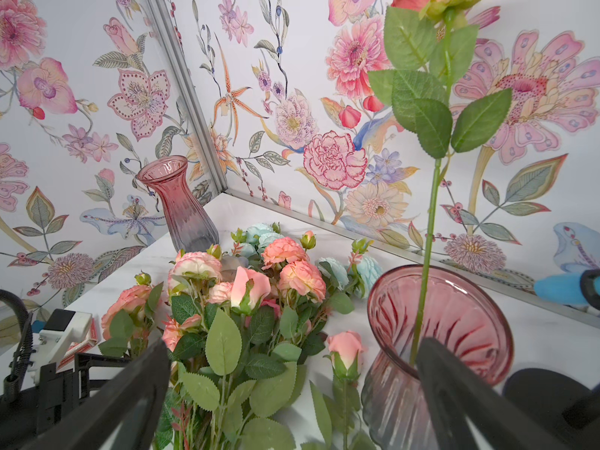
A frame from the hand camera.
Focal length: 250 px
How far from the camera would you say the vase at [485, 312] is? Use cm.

About 20.3 cm.

